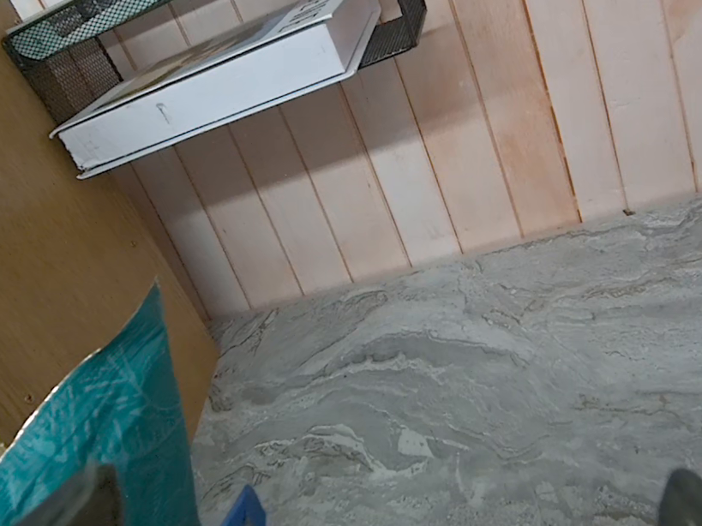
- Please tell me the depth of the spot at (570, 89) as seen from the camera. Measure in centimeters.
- Around 53.6 centimeters.
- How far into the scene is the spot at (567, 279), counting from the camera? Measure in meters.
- I'd estimate 0.534 meters.
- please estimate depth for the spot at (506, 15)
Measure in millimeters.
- I'd say 514 millimeters.
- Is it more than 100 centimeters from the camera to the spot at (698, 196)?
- no
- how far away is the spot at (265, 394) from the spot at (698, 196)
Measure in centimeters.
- Around 46.6 centimeters, point to point.
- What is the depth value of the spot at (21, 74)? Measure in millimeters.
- 479 millimeters.
